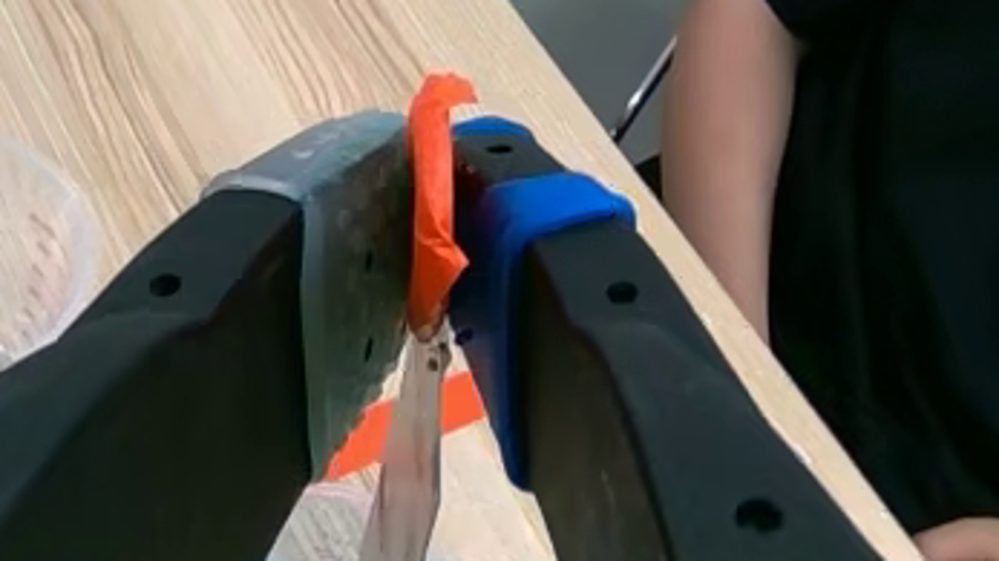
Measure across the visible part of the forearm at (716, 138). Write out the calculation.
Actual span ≈ 7.3 cm
Edges: (666, 132), (780, 146)
Span in pixels = √((780 - 666)² + (146 - 132)²) = 115 px
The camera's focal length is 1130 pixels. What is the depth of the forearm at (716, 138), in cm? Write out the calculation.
Distance from the camera = focal length · actual span / span in pixels = 1130 · 7.3 / 115 = 71.7 cm
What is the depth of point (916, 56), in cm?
64.6
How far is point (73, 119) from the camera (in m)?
0.451
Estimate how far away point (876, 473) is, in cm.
66.4
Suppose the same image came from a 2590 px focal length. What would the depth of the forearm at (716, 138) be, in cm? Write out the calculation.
Distance from the camera = focal length · actual span / span in pixels = 2590 · 7.3 / 115 = 164.4 cm
